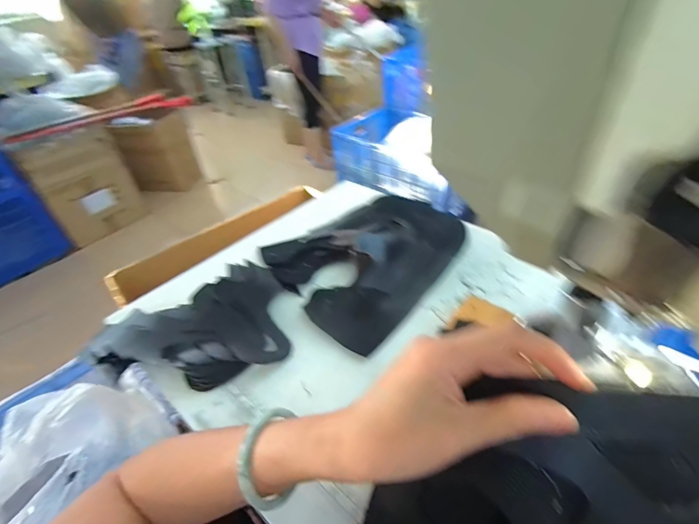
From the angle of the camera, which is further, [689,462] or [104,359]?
[104,359]

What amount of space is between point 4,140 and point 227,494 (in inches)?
104.51

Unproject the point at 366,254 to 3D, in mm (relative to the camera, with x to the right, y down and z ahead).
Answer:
(26, -11, 548)

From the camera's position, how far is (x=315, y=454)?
0.197 metres

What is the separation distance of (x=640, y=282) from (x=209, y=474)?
0.895 feet

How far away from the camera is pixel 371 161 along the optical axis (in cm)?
178.6

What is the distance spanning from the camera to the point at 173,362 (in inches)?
16.61

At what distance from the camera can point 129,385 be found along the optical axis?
2.257ft

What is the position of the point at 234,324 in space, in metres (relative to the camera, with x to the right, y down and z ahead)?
(-0.152, 0.083, 0.472)

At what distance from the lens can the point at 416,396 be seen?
0.575 ft

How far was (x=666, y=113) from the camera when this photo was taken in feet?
0.297

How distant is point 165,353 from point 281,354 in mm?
137

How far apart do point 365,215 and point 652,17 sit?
1.924 ft

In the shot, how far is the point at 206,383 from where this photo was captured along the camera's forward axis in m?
0.430

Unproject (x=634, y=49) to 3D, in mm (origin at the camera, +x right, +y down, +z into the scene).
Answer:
(69, -51, 86)

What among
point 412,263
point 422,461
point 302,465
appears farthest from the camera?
point 412,263

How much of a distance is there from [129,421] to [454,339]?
1.667 feet

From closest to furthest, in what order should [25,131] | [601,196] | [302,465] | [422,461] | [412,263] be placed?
[601,196]
[422,461]
[302,465]
[412,263]
[25,131]

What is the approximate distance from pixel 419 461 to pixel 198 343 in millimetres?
354

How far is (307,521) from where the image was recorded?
33.0 centimetres

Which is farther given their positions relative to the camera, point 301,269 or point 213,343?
point 301,269

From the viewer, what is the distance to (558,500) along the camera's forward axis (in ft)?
0.585

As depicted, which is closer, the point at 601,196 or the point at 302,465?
the point at 601,196
